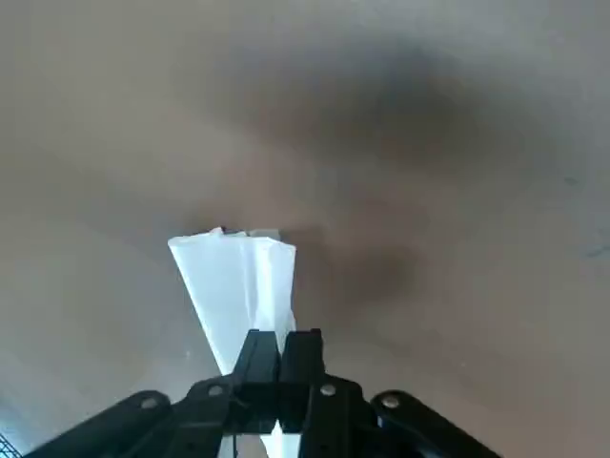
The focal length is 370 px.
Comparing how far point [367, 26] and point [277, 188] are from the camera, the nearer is point [367, 26].
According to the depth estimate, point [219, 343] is 23.3 cm from the camera.
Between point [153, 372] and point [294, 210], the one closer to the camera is point [294, 210].
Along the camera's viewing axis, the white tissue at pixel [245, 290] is 21.2 cm out.
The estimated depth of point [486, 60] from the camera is 14.1 cm.
